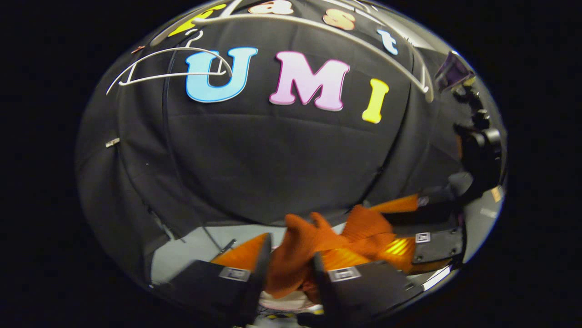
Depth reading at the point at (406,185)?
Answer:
The camera is 28.6 inches from the point at (406,185).
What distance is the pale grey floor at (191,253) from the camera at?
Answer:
Looks like 29.4 inches.
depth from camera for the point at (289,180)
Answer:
The point at (289,180) sits about 31.7 inches away.
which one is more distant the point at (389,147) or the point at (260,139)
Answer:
Probably the point at (389,147).
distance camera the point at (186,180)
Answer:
That's 27.8 inches.
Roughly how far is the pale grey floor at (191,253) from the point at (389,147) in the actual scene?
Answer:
Estimated: 68.5 inches.
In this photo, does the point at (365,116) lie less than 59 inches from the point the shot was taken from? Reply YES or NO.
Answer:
YES
